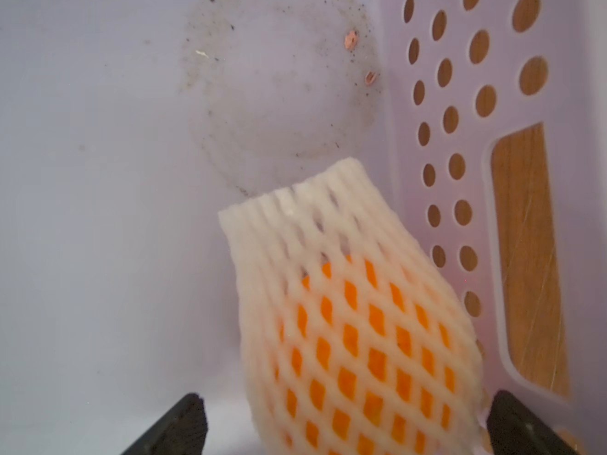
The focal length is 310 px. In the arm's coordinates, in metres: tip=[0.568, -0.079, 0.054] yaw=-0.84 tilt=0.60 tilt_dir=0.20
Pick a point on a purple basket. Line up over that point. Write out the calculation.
Purple basket: pixel (447, 108)
Where the gripper would land: (325, 373)
Gap right in the picture ≈ 0.030 m
Gap up in the picture ≈ 0.091 m
Picture right, in the arm's axes = (cos(yaw), sin(yaw)) = (cos(-0.84), sin(-0.84)) = (0.667, -0.745)
Picture up, in the arm's axes = (-sin(yaw), cos(yaw)) = (0.745, 0.667)
Move = gap right × picture right + gap up × picture up = 0.030 × (0.667, -0.745) + 0.091 × (0.745, 0.667) = (0.088, 0.038) m
Goal = tip + move = (0.568, -0.079) + (0.088, 0.038) = (0.656, -0.041) m
Distance to move = √(0.088² + 0.038²) = 0.096 m
Lined up before the move (within 0.02 m)? 0.096 ≥ 0.02, so no
